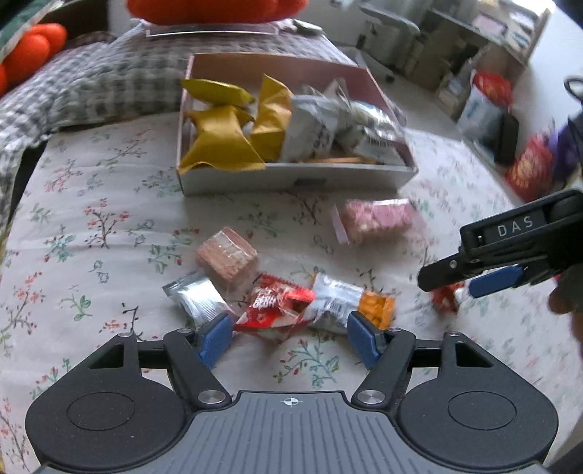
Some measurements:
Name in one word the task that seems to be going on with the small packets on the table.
sorting

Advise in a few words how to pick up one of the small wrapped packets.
Pinch it gently without crushing

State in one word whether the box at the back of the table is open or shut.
open

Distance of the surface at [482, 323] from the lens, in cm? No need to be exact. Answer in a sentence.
The camera is separated from the surface at [482, 323] by 23 centimetres.

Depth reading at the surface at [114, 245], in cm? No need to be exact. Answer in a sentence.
Measured from the camera, the surface at [114, 245] is 20 centimetres away.

